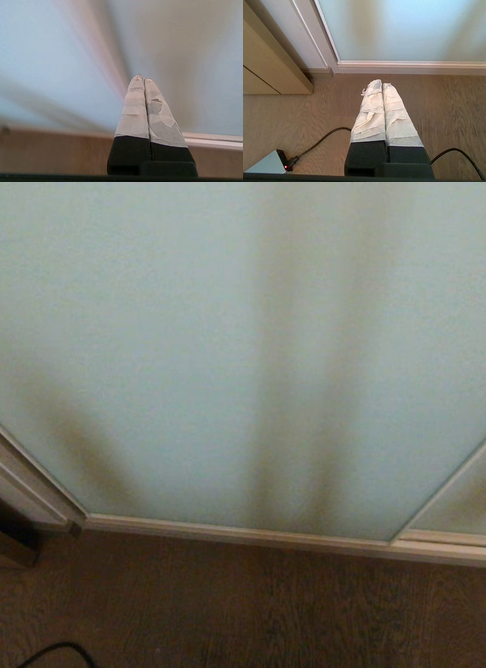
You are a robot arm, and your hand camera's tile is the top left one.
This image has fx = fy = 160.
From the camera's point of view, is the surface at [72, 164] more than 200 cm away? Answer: no
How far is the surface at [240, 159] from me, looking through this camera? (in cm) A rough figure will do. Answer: It's 77 cm away.
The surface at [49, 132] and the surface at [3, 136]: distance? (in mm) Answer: About 322 mm apart.
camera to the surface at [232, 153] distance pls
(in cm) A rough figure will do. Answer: Depth: 79 cm.
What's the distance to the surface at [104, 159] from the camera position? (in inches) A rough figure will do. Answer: About 35 in.
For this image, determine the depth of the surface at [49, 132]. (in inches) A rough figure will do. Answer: Depth: 41 in.
